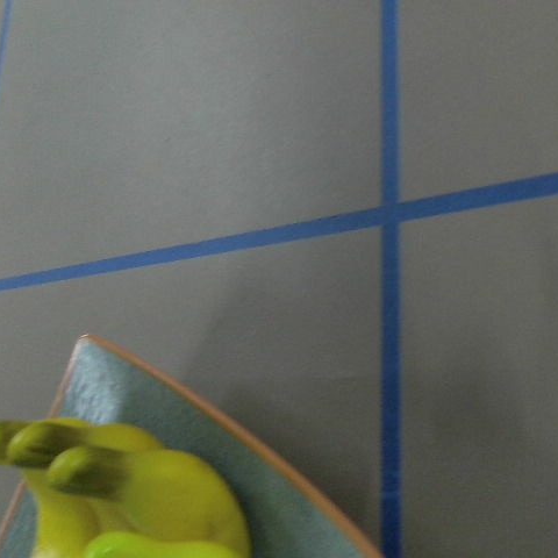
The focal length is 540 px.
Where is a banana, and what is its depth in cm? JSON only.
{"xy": [171, 494], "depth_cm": 21.1}
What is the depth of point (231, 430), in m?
0.24
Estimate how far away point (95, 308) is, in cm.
38.6
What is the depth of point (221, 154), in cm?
35.1
